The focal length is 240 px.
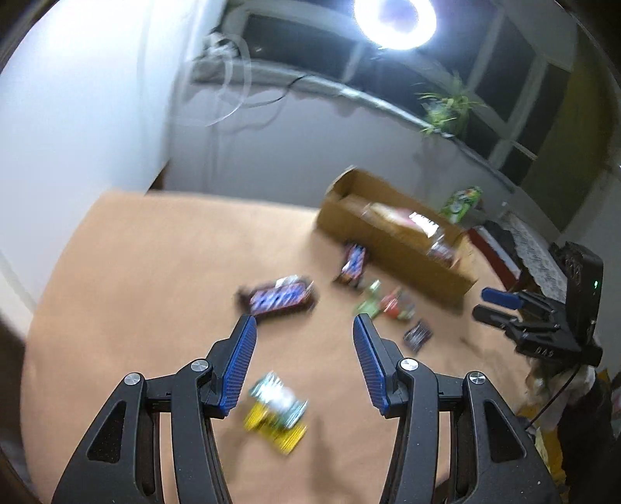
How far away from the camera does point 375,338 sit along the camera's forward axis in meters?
0.093

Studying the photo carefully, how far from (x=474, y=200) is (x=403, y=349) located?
903 millimetres

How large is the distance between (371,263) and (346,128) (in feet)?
1.674

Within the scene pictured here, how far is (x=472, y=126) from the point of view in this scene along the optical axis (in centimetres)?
136.0

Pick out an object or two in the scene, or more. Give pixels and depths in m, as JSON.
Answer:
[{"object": "blue-labelled chocolate bar", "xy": [280, 297], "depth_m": 0.225}]

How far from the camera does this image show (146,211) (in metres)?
0.266

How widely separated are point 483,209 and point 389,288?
98.8 cm

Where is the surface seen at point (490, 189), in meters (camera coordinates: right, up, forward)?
(0.903, 0.337, 0.880)

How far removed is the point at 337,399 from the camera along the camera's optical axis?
0.184 m

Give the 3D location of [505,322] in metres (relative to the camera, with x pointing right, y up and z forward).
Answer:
(0.196, -0.064, 0.168)

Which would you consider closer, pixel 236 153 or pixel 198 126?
pixel 198 126

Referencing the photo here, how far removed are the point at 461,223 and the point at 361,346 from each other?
3.358ft

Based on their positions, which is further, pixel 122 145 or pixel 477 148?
pixel 477 148

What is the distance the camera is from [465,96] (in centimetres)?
56.3

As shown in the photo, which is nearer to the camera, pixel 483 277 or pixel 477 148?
pixel 483 277

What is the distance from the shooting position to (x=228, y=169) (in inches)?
26.83

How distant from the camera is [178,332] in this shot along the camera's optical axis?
18.3 centimetres

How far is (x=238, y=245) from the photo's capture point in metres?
0.278
